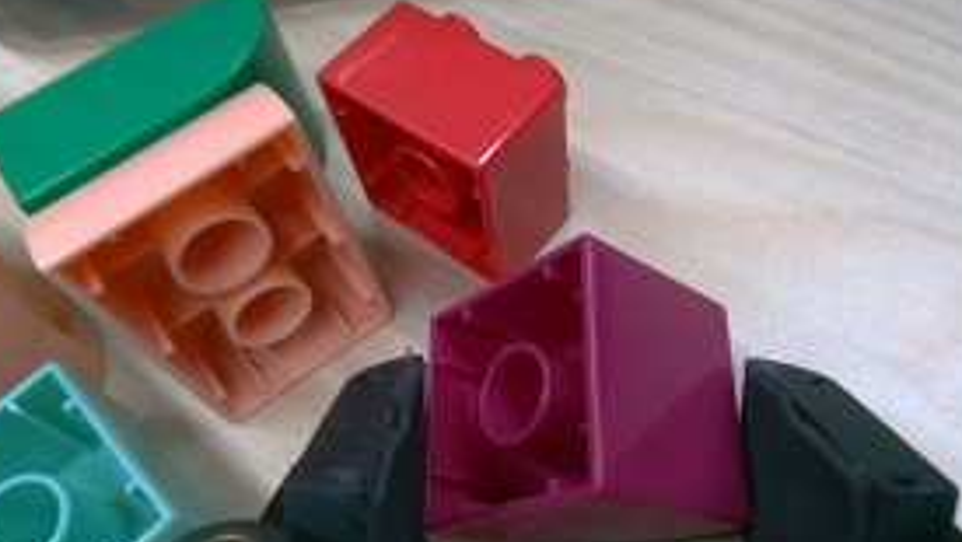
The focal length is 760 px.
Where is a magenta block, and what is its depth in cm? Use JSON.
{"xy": [610, 417], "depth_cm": 7.5}
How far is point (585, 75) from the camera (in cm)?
14.7
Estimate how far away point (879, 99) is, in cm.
13.9
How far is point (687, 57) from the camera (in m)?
0.147
